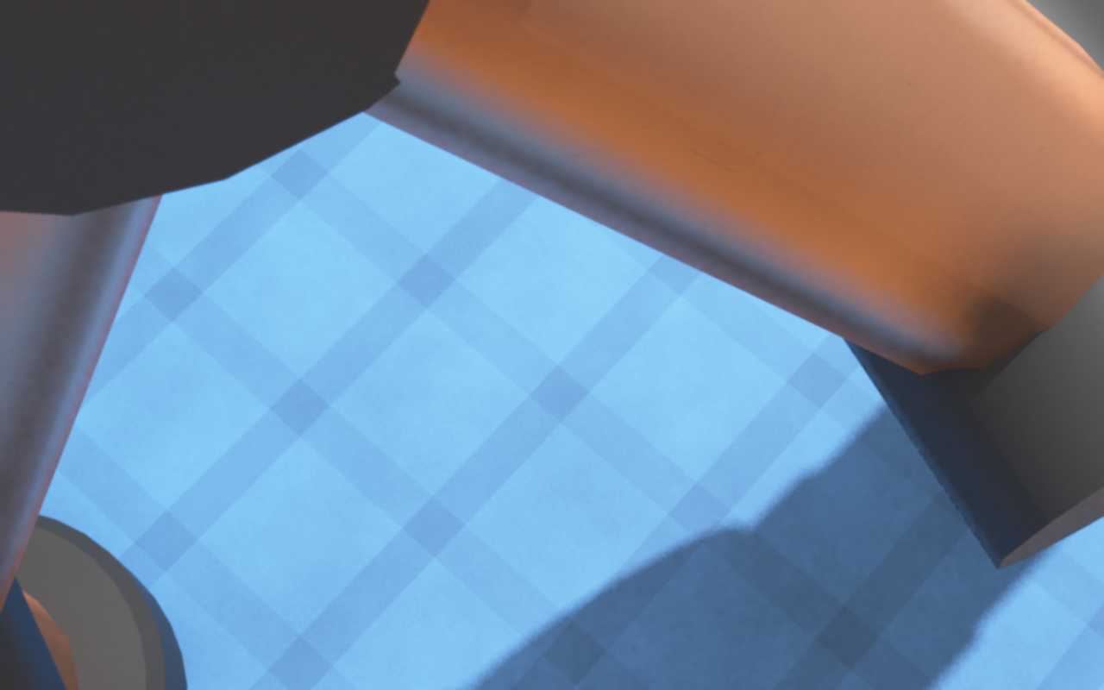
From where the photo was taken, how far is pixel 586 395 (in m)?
0.475

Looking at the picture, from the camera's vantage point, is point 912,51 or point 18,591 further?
point 18,591

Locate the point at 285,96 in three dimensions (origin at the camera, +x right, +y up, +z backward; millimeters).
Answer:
(-27, 25, -167)

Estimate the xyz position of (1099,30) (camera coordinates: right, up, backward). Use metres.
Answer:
(0.087, 0.050, -0.262)

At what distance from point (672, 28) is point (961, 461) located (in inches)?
4.58

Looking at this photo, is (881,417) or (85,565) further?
(881,417)

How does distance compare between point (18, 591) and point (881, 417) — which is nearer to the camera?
point (18, 591)

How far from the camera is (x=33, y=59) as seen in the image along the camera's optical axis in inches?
5.56

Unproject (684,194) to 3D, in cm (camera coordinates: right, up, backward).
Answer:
(1.6, 1.9, -20.3)

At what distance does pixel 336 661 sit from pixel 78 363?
235mm

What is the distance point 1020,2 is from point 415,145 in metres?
0.285

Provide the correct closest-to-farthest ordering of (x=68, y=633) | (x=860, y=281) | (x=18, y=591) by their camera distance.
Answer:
(x=860, y=281) < (x=18, y=591) < (x=68, y=633)

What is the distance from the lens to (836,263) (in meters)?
0.223

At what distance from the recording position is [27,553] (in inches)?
16.68

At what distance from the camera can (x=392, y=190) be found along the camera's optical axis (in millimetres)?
499

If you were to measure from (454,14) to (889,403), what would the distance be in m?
0.148

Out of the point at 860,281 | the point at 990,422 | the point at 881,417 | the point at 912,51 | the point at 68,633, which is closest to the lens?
the point at 912,51

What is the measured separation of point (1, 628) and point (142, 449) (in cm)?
15.1

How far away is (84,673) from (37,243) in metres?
0.248

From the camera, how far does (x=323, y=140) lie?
505mm

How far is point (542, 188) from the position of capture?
205 millimetres

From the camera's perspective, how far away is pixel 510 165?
0.198 m

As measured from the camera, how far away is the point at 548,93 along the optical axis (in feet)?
0.596
